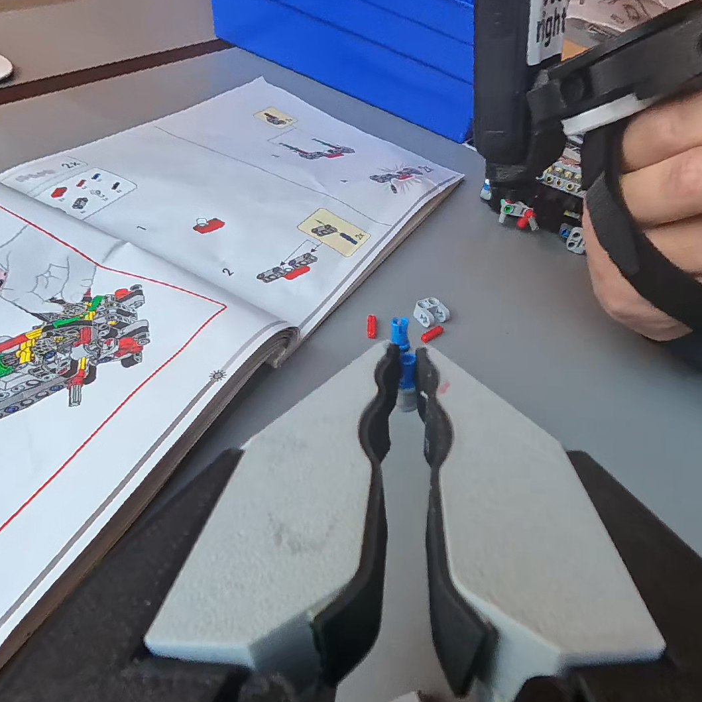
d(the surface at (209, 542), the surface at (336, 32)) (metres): 0.513
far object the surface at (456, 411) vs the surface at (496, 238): surface at (496, 238)
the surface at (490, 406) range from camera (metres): 0.104
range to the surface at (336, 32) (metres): 0.494
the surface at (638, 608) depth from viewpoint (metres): 0.062
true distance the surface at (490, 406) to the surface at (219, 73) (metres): 0.484
